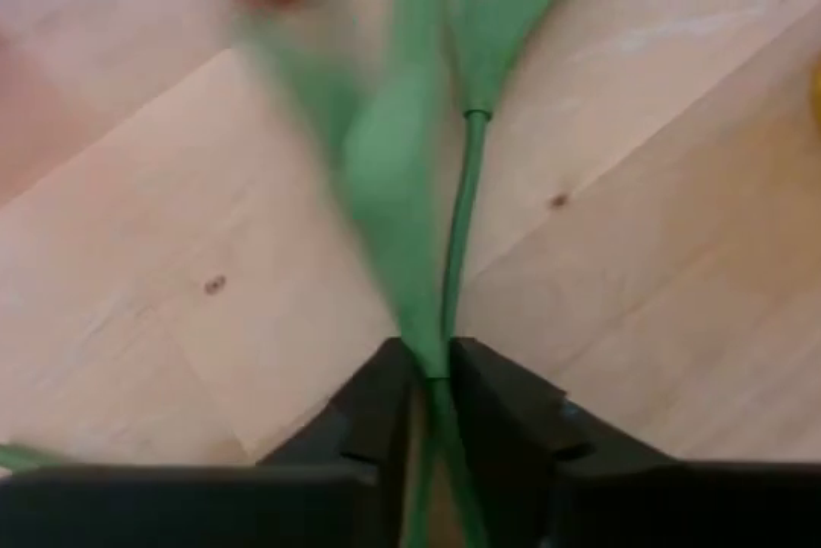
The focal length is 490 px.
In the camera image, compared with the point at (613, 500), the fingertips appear higher.
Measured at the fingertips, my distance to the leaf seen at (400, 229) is 3.3 centimeters.
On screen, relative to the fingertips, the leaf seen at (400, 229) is higher.
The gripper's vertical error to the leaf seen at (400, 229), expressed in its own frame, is 2.6 centimeters up.
